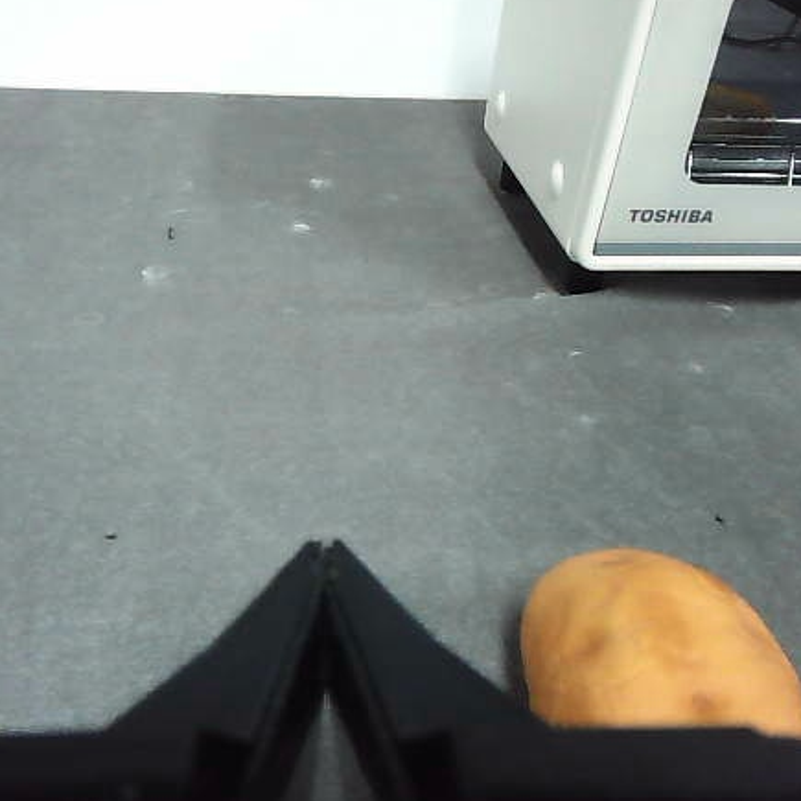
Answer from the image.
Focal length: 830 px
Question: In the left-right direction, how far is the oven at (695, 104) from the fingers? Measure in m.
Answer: 0.162 m to the right, more or less.

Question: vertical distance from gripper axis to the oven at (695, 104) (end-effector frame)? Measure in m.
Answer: Roughly 0.064 m up.

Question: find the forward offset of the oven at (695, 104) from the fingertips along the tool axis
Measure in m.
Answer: Approximately 0.287 m.

